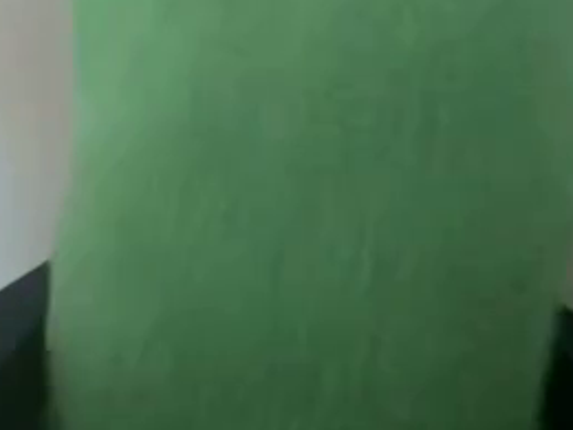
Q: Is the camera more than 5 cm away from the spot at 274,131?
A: yes
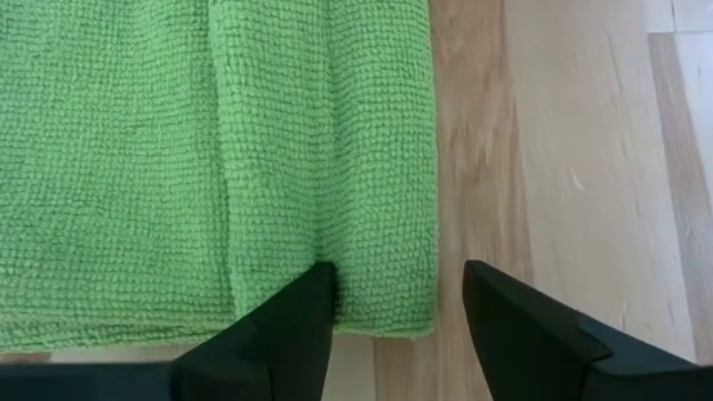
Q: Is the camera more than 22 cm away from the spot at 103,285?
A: no
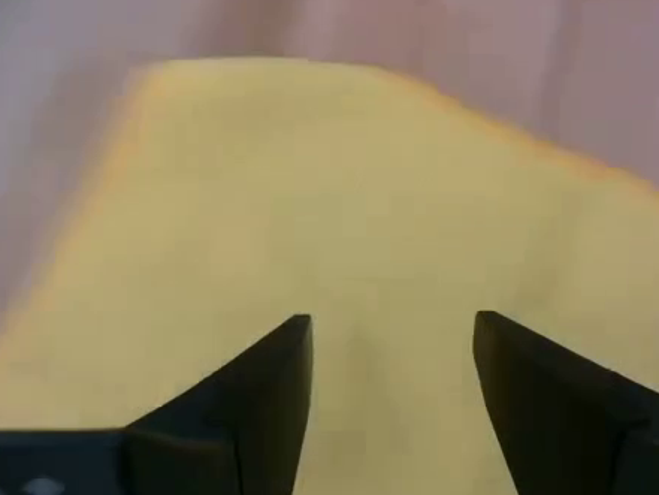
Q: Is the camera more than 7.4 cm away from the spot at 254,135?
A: yes
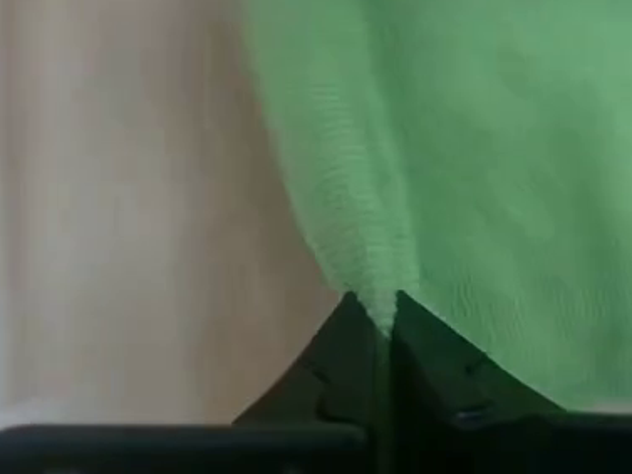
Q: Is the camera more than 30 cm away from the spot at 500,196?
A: no
